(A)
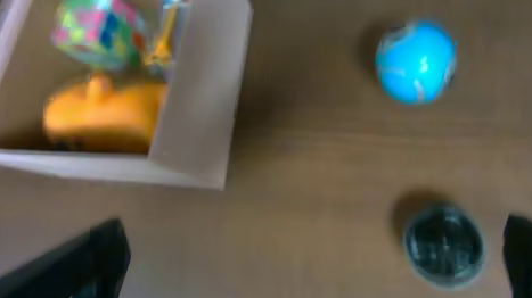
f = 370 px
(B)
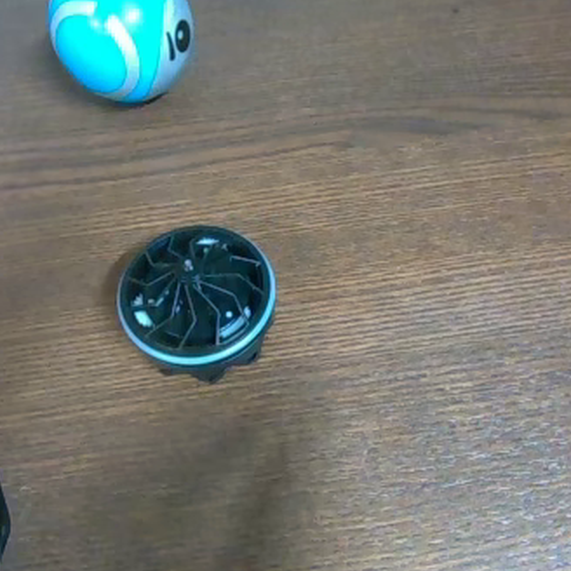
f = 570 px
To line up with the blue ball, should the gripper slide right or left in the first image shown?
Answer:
right
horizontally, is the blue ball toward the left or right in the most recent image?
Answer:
left
